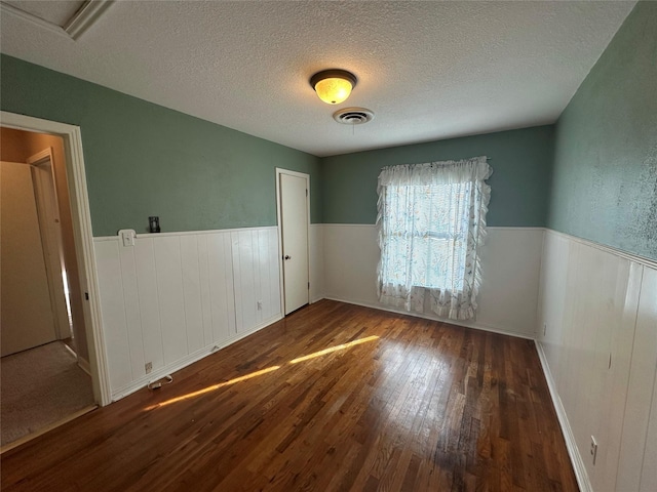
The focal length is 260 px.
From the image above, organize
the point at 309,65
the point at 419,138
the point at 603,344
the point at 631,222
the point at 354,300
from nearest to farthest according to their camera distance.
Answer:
the point at 631,222 → the point at 603,344 → the point at 309,65 → the point at 419,138 → the point at 354,300

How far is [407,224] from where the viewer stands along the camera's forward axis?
3594 millimetres

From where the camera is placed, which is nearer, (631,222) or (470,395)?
(631,222)

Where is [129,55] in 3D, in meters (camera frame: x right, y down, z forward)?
(-1.19, -1.14, 1.56)

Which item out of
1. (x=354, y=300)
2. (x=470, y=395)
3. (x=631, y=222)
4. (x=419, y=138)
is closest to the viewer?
(x=631, y=222)

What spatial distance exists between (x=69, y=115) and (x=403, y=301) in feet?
12.8

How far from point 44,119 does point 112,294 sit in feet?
4.10

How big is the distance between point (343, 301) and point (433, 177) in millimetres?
2374

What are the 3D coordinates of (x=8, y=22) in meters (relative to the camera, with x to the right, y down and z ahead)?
(-1.55, -1.09, 1.27)

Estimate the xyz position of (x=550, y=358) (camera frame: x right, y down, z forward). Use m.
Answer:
(1.93, 0.98, 2.27)

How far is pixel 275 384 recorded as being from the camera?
2258mm

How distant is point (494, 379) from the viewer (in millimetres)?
2293

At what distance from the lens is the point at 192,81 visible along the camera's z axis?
186 centimetres

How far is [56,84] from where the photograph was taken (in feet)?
5.65

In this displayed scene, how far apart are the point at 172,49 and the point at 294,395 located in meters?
2.50

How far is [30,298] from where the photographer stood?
2885 millimetres

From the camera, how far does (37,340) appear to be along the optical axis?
2.94 metres

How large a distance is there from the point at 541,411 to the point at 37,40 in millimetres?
3940

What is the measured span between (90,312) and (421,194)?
11.6 ft

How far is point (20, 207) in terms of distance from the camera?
2812 mm

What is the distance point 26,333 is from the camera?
9.39ft

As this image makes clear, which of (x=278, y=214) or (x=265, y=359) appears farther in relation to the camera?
(x=278, y=214)

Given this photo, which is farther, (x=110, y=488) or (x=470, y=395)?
(x=470, y=395)
